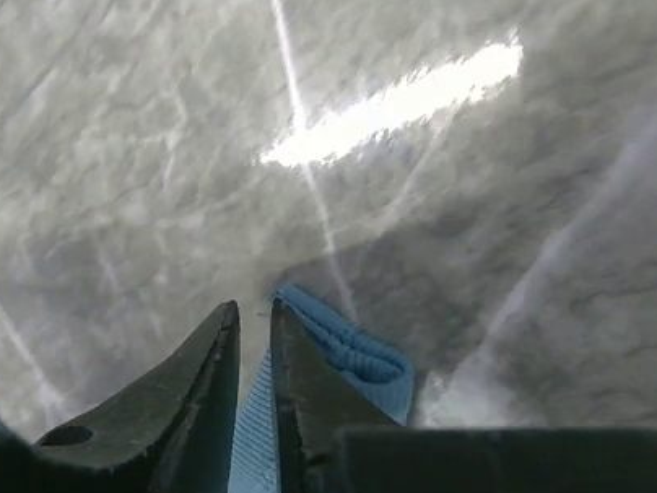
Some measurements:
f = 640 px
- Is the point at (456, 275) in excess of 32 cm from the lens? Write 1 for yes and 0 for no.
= 0
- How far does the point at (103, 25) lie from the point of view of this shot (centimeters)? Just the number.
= 15.2
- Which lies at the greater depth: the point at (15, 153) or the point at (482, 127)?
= point at (15, 153)
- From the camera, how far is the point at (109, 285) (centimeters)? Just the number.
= 18.3
